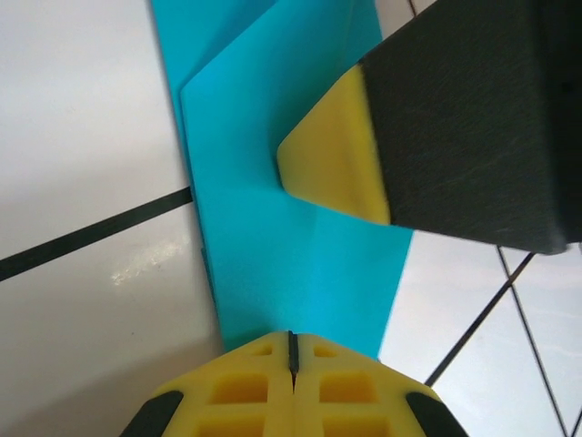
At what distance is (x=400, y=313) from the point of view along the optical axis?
13.3 cm

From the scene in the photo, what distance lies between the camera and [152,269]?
0.285ft

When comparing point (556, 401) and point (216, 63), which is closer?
point (216, 63)

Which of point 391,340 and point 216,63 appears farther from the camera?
point 391,340

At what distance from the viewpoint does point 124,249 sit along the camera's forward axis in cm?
8.4

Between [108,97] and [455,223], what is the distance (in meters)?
0.085

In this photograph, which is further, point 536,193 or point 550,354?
point 550,354

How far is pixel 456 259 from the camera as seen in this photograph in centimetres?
15.8

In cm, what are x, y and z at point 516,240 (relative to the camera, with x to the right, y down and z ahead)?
(4.7, 0.4, 7.4)

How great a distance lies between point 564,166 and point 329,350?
0.203 feet

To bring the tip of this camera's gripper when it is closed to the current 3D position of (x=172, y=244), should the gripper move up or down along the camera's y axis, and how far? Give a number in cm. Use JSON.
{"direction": "up", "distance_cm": 2.8}

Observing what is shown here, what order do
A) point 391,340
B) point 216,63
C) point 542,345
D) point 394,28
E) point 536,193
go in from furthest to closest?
point 542,345
point 394,28
point 391,340
point 216,63
point 536,193

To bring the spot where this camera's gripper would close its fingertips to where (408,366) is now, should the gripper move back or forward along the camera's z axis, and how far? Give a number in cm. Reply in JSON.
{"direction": "forward", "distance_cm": 3.8}

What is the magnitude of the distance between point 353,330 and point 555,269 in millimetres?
169

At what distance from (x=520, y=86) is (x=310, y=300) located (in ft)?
0.245

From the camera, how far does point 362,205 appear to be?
0.083m

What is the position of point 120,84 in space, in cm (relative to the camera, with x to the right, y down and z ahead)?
(-4.2, -3.4, 8.8)

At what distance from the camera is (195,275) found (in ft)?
0.303

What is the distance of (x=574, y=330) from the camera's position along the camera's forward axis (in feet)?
0.712

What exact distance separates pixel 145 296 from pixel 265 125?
0.059m

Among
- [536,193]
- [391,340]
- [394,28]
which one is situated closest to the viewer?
[536,193]

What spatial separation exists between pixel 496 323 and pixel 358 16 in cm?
14.9

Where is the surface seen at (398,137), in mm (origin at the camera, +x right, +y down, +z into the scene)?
(23, -18, 76)

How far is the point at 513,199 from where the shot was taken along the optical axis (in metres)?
0.072

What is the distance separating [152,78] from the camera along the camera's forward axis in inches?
3.64

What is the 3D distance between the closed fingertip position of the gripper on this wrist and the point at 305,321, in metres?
0.014

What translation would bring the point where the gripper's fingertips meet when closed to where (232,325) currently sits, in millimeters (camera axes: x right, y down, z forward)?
(-16, -7, 0)
